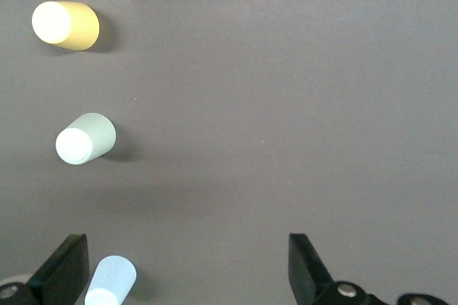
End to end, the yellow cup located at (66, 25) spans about 0.102 m.
